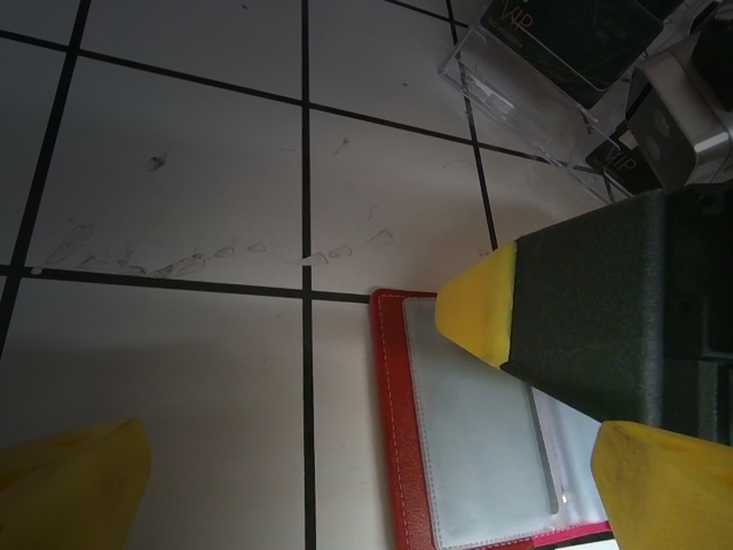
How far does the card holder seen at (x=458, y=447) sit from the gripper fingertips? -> 10 cm
